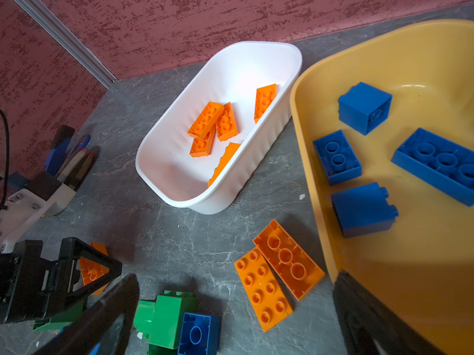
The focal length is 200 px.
Input: Which vertical edge of the frame is the closest one to the green lego near (x=46, y=326), right or left?
[A] left [B] right
Output: [A] left
Input: If the image were rotated 90 degrees counterclockwise, would the green lego near (x=46, y=326) be below or above the orange brick near (x=271, y=305)?
[A] below [B] above
Output: [A] below
Input: If I poke the yellow tub near (x=441, y=266) on its right side, will it slide toward the centre of the photo?
[A] yes [B] no
Output: [A] yes
